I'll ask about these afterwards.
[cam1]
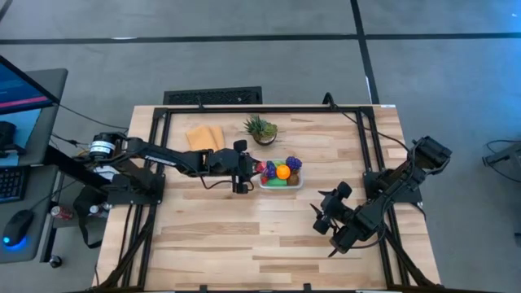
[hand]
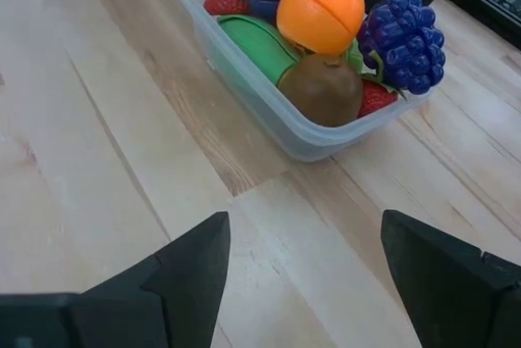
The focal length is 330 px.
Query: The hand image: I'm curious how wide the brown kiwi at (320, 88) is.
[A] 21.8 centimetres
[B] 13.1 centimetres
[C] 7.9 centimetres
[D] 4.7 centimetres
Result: [D] 4.7 centimetres
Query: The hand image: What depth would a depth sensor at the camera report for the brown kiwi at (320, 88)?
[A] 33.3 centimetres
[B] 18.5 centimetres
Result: [B] 18.5 centimetres
